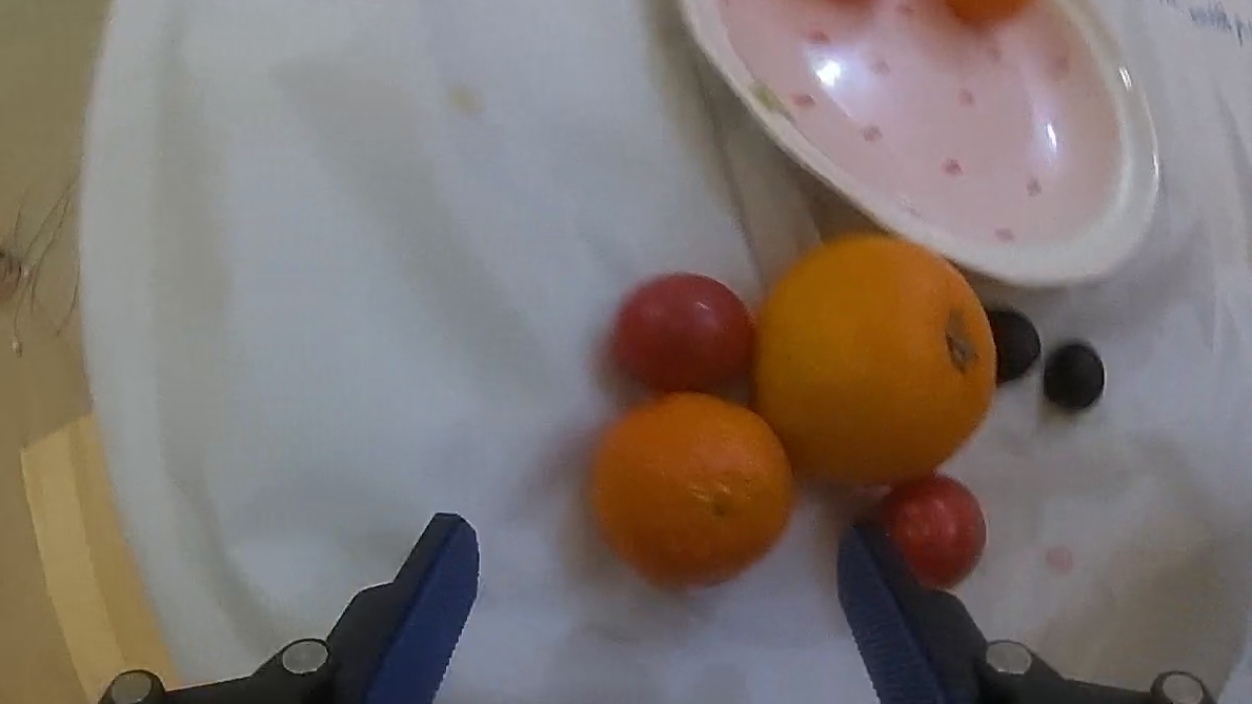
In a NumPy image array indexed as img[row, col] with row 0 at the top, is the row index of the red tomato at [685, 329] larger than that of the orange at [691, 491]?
no
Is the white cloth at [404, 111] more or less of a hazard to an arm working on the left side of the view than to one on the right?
more
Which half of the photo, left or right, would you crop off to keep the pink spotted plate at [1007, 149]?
left
